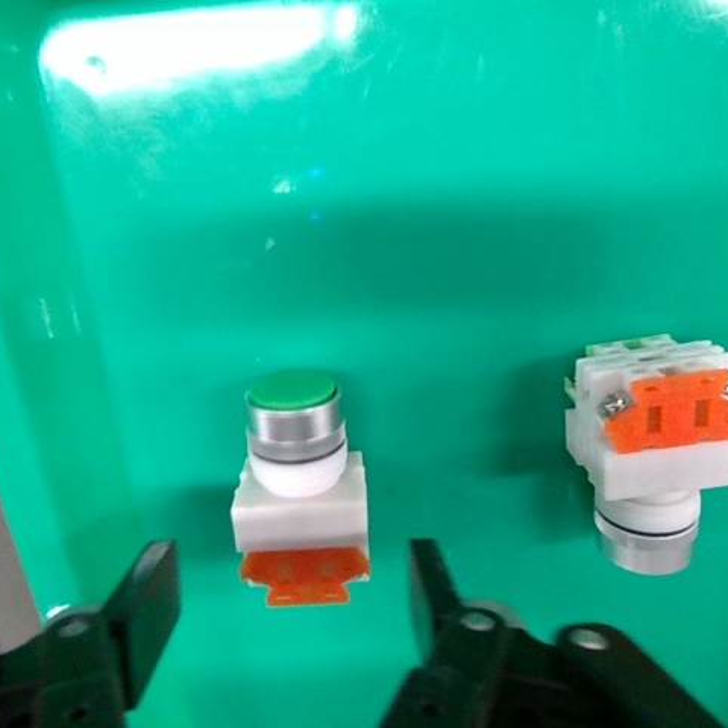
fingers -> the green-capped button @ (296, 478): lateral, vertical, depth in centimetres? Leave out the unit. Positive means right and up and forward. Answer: [+0.1, +3.4, -0.3]
